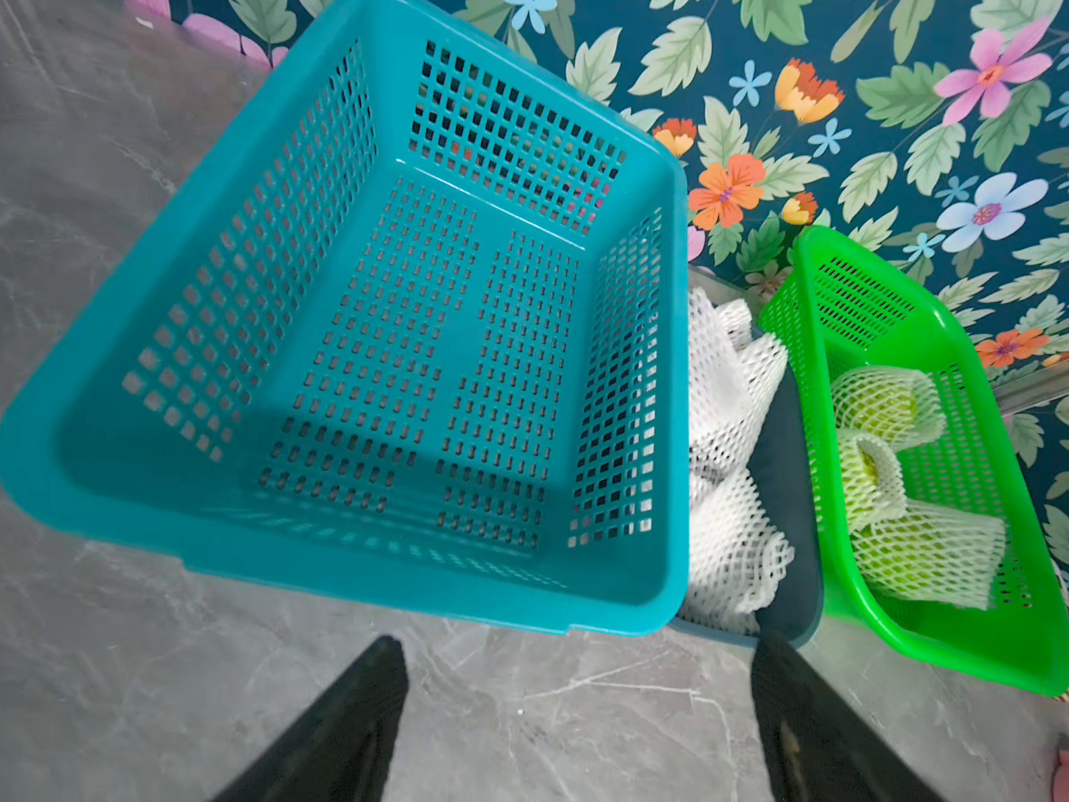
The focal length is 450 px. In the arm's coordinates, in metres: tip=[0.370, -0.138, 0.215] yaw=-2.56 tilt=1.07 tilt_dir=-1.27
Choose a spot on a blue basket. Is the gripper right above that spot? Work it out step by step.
Blue basket: pixel (68, 484)
Spot straight below the gripper: (426, 675)
Gap right in the image: about -0.134 m
Gap up in the image: about 0.046 m
Image right, in the arm's axes = (cos(yaw), sin(yaw)) = (cos(-2.56), sin(-2.56)) = (-0.836, -0.549)
Image up, in the arm's axes = (-sin(yaw), cos(yaw)) = (0.549, -0.836)
Move = gap right * image right + gap up * image up = -0.134 * (-0.836, -0.549) + 0.046 * (0.549, -0.836) = (0.137, 0.035) m
Goal = tip + move = (0.370, -0.138) + (0.137, 0.035) = (0.507, -0.103) m
Length of the move = sqrt(0.137^2 + 0.035^2) = 0.141 m
Lined up (within 0.02 m)? 0.141 >= 0.02, so no
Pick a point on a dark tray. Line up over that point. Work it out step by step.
Dark tray: pixel (782, 484)
Spot straight below the gripper: (426, 675)
Gap right in the image: about 0.242 m
Gap up in the image: about 0.124 m
Image right, in the arm's axes = (cos(yaw), sin(yaw)) = (cos(-2.56), sin(-2.56)) = (-0.836, -0.549)
Image up, in the arm's axes = (-sin(yaw), cos(yaw)) = (0.549, -0.836)
Move = gap right * image right + gap up * image up = 0.242 * (-0.836, -0.549) + 0.124 * (0.549, -0.836) = (-0.134, -0.237) m
Goal = tip + move = (0.370, -0.138) + (-0.134, -0.237) = (0.236, -0.375) m
Length of the move = sqrt((-0.134)^2 + (-0.237)^2) = 0.272 m
Lined up before the move (within 0.02 m)? 0.272 >= 0.02, so no
